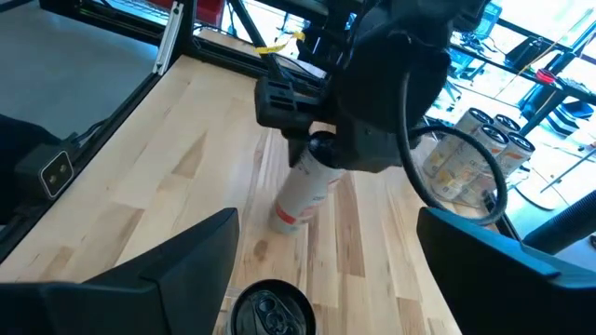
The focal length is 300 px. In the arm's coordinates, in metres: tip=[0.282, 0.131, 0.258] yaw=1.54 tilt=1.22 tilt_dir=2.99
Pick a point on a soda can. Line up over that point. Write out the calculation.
Soda can: pixel (313, 178)
Going straight down, the gripper lands at: (266, 329)
Gap right in the image ~ 0.045 m
Gap up in the image ~ 0.176 m
Image right, in the arm's axes = (cos(yaw), sin(yaw)) = (cos(1.54), sin(1.54)) = (0.031, 1.000)
Image up, in the arm's axes = (-sin(yaw), cos(yaw)) = (-1.000, 0.031)
Move = gap right * image right + gap up * image up = 0.045 * (0.031, 1.000) + 0.176 * (-1.000, 0.031) = (-0.175, 0.050) m
New position = tip + move = (0.282, 0.131) + (-0.175, 0.050) = (0.107, 0.181) m
Distance to move = sqrt((-0.175)**2 + 0.050**2) = 0.182 m
Lined up to begin with (within 0.02 m)? 0.182 >= 0.02, so no
